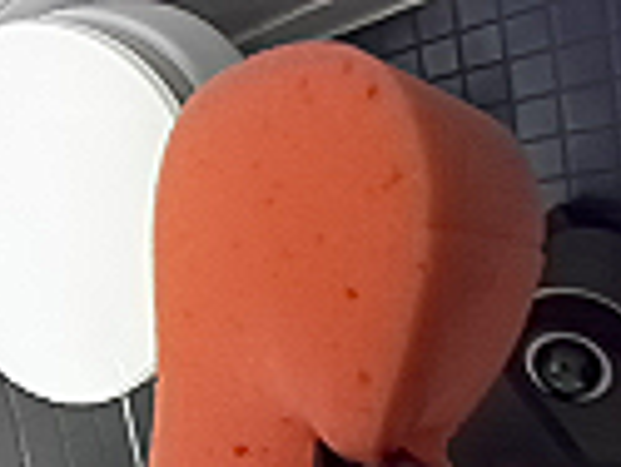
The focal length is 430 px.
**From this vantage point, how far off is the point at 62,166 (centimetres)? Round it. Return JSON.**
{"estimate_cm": 32}

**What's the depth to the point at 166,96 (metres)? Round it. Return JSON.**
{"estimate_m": 0.26}

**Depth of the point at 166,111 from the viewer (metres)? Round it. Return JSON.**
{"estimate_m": 0.26}

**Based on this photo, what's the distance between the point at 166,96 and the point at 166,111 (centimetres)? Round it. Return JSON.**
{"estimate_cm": 1}

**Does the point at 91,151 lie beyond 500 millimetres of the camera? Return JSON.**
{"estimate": false}

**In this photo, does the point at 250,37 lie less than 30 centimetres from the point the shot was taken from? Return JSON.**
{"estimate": false}

